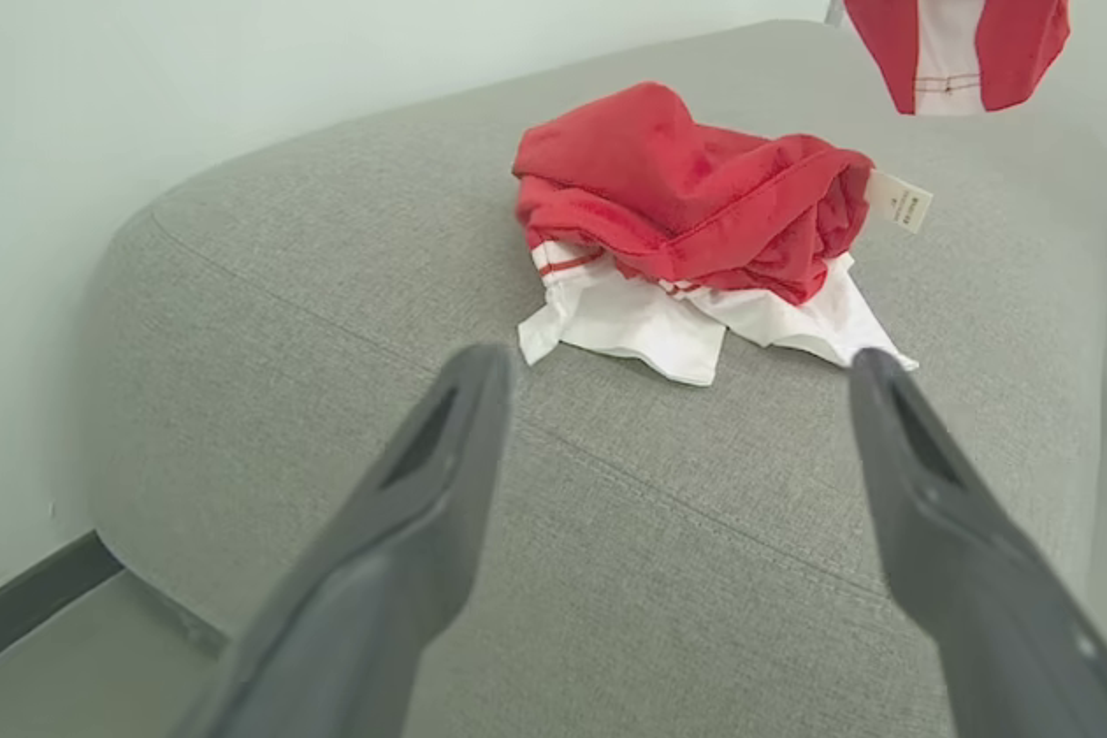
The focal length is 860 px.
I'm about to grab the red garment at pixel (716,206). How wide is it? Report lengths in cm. 7.4
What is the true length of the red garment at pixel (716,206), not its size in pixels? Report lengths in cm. 17.0
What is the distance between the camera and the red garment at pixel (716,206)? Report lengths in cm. 37.1
